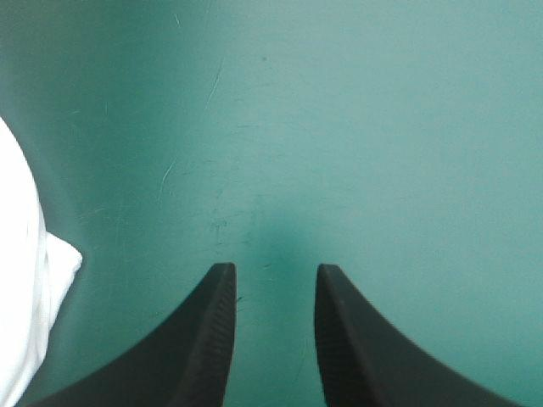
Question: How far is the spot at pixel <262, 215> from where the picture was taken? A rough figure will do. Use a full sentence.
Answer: In camera coordinates, the spot at pixel <262, 215> has a depth of 310 mm.

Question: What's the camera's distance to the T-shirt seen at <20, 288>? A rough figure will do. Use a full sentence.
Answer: From the lens, the T-shirt seen at <20, 288> is about 304 mm away.

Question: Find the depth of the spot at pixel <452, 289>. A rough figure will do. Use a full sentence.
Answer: The distance between the camera and the spot at pixel <452, 289> comes out to 302 mm.

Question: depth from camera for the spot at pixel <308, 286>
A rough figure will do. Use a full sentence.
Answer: Along the camera's viewing axis, the spot at pixel <308, 286> is 305 mm out.

